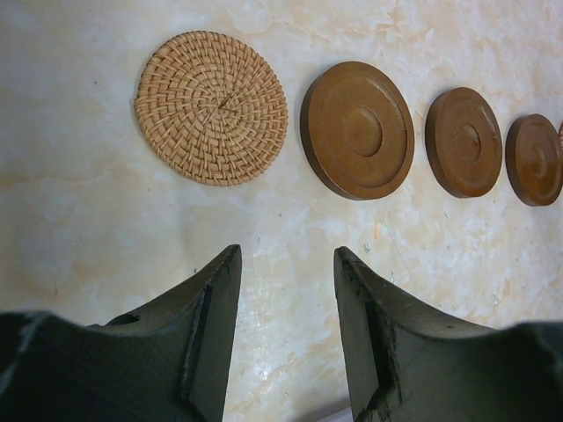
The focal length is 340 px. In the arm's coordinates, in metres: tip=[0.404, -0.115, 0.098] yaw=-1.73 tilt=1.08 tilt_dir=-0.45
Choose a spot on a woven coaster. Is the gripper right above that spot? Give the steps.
Woven coaster: at (212, 109)
Going straight down, the gripper lands at: (230, 256)
Offset right in the image ≈ -0.018 m
Offset up in the image ≈ 0.091 m
Image right, in the arm's axes = (cos(yaw), sin(yaw)) = (cos(-1.73), sin(-1.73)) = (-0.159, -0.987)
Image up, in the arm's axes = (-sin(yaw), cos(yaw)) = (0.987, -0.159)
Move = offset right * image right + offset up * image up = -0.018 * (-0.159, -0.987) + 0.091 * (0.987, -0.159) = (0.093, 0.003) m
New position = tip + move = (0.404, -0.115) + (0.093, 0.003) = (0.497, -0.112) m
Distance to move = sqrt(0.093^2 + 0.003^2) = 0.093 m
Lined up (within 0.02 m)? 0.093 >= 0.02, so no
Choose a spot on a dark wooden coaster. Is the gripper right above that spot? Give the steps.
Dark wooden coaster: at (464, 144)
Going straight down, the gripper lands at: (230, 256)
Offset right in the image ≈ 0.232 m
Offset up in the image ≈ 0.110 m
Image right, in the arm's axes = (cos(yaw), sin(yaw)) = (cos(-1.73), sin(-1.73)) = (-0.159, -0.987)
Image up, in the arm's axes = (-sin(yaw), cos(yaw)) = (0.987, -0.159)
Move = offset right * image right + offset up * image up = 0.232 * (-0.159, -0.987) + 0.110 * (0.987, -0.159) = (0.072, -0.246) m
New position = tip + move = (0.404, -0.115) + (0.072, -0.246) = (0.476, -0.361) m
Distance to move = sqrt(0.072^2 + (-0.246)^2) = 0.256 m
Lined up (within 0.02 m)? 0.256 >= 0.02, so no
